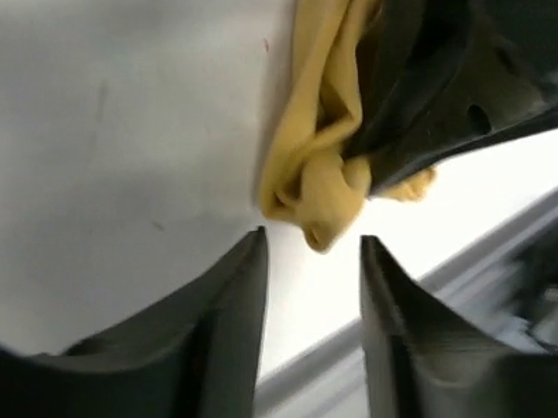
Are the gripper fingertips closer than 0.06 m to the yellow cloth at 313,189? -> Yes.
